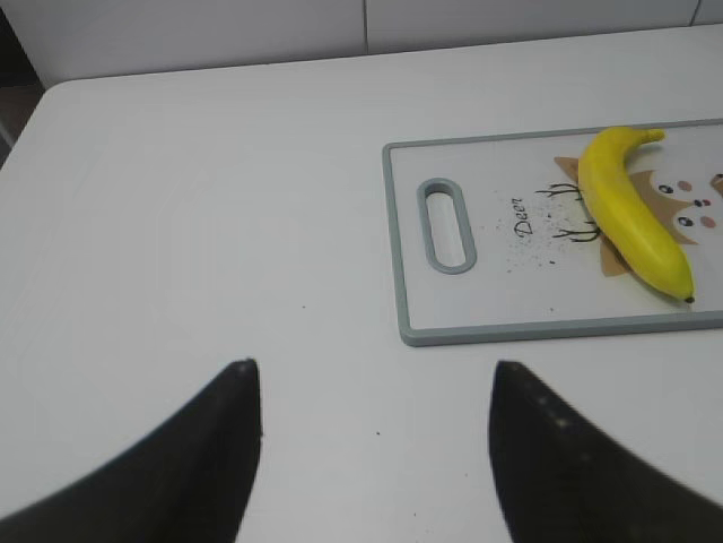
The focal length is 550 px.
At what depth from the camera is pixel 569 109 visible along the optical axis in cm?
57.8

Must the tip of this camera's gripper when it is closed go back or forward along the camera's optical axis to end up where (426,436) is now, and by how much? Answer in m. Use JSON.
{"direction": "forward", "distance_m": 0.238}

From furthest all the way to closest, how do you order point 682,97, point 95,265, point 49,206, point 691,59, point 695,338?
point 691,59, point 682,97, point 49,206, point 95,265, point 695,338

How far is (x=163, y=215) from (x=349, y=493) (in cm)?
30.3

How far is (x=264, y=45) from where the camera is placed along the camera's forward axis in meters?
0.661

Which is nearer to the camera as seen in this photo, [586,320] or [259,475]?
[259,475]

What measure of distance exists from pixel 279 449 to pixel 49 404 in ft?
0.552

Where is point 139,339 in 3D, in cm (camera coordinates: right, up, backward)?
(-16.9, -6.5, -42.0)

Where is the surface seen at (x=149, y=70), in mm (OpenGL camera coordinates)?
(-258, 220, -672)

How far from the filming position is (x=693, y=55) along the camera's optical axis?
0.630 metres

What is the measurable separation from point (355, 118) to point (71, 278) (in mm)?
311

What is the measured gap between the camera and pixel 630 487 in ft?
0.240

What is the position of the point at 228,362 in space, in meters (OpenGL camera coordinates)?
(-0.098, -0.079, -0.403)

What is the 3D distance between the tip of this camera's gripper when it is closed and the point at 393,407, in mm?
263

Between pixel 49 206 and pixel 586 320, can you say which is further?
pixel 49 206

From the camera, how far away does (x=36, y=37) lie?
0.633 metres

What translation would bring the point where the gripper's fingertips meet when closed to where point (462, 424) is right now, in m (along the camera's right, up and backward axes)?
(0.062, -0.079, -0.242)

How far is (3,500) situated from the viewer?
1.136 feet

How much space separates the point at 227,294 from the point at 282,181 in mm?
137

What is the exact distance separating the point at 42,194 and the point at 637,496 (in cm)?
58.5

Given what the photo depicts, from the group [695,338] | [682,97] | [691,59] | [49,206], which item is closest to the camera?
[695,338]

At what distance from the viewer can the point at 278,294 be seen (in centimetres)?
44.0

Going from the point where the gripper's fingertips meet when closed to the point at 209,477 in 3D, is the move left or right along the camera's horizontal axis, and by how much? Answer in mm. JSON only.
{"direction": "left", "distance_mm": 26}

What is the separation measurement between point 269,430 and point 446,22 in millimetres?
513

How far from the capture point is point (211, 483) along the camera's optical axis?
0.089 meters

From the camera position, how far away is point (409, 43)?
67.4cm

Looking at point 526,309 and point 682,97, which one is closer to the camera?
point 526,309
